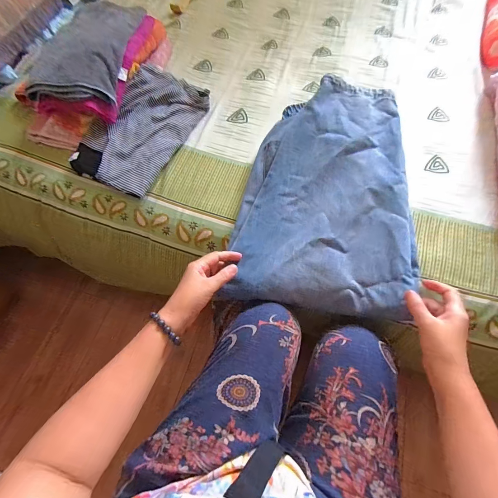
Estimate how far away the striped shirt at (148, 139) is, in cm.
60.6
